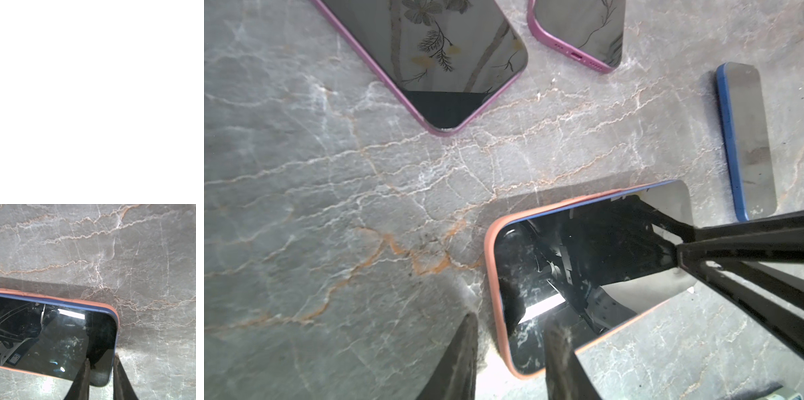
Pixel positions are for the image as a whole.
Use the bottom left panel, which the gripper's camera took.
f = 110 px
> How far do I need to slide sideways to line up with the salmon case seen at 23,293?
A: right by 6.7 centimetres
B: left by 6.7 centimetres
B
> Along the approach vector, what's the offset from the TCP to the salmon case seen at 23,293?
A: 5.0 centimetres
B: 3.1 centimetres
B
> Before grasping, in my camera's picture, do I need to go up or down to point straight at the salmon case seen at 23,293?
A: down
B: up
B
